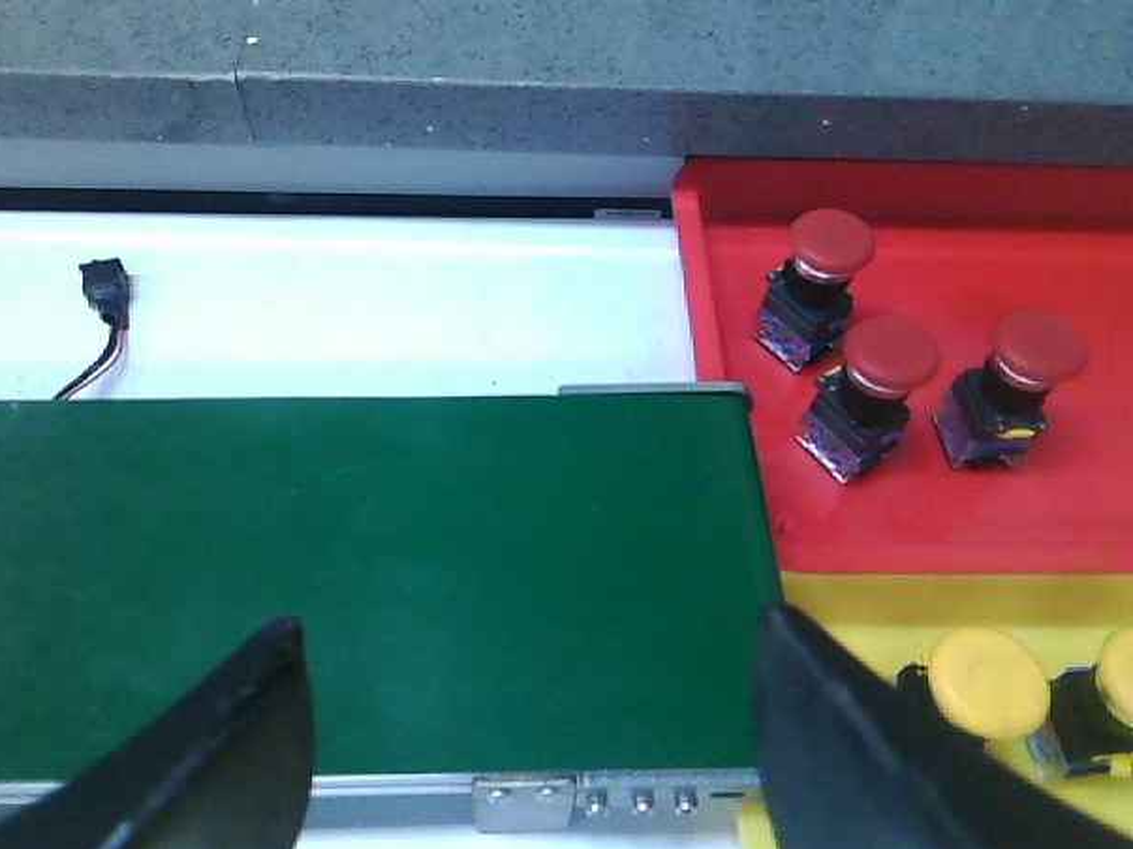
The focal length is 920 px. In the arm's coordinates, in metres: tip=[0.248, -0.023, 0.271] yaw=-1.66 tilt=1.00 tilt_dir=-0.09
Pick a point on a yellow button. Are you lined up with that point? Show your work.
Yellow button: pixel (989, 684)
Where the gripper would land if lowered vertically: below the image
Error right in the image ≈ 0.141 m
Error up in the image ≈ 0.070 m
Image right, in the arm's axes = (cos(yaw), sin(yaw)) = (cos(-1.66), sin(-1.66)) = (-0.089, -0.996)
Image up, in the arm's axes = (-sin(yaw), cos(yaw)) = (0.996, -0.089)
Move = error right × image right + error up × image up = 0.141 × (-0.089, -0.996) + 0.070 × (0.996, -0.089) = (0.057, -0.147) m
Goal = tip + move = (0.248, -0.023) + (0.057, -0.147) = (0.305, -0.170) m
Length of the move = √(0.057² + (-0.147)²) = 0.158 m
Lined up (within 0.02 m)? 0.158 ≥ 0.02, so no
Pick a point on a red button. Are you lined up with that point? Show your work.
Red button: pixel (1039, 346)
Where the gripper would land if lowered vertically: below the image
Error right in the image ≈ 0.200 m
Error up in the image ≈ 0.208 m
Image right, in the arm's axes = (cos(yaw), sin(yaw)) = (cos(-1.66), sin(-1.66)) = (-0.089, -0.996)
Image up, in the arm's axes = (-sin(yaw), cos(yaw)) = (0.996, -0.089)
Move = error right × image right + error up × image up = 0.200 × (-0.089, -0.996) + 0.208 × (0.996, -0.089) = (0.189, -0.218) m
Goal = tip + move = (0.248, -0.023) + (0.189, -0.218) = (0.437, -0.241) m
Length of the move = √(0.189² + (-0.218)²) = 0.289 m
Lined up (within 0.02 m)? 0.289 ≥ 0.02, so no
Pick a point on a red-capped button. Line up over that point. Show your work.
Red-capped button: pixel (829, 239)
Where the gripper would land if lowered vertically: below the image
Error right in the image ≈ 0.128 m
Error up in the image ≈ 0.268 m
Image right, in the arm's axes = (cos(yaw), sin(yaw)) = (cos(-1.66), sin(-1.66)) = (-0.089, -0.996)
Image up, in the arm's axes = (-sin(yaw), cos(yaw)) = (0.996, -0.089)
Move = error right × image right + error up × image up = 0.128 × (-0.089, -0.996) + 0.268 × (0.996, -0.089) = (0.256, -0.151) m
Goal = tip + move = (0.248, -0.023) + (0.256, -0.151) = (0.504, -0.174) m
Length of the move = √(0.256² + (-0.151)²) = 0.297 m
Lined up before moving (within 0.02 m)? 0.297 ≥ 0.02, so no
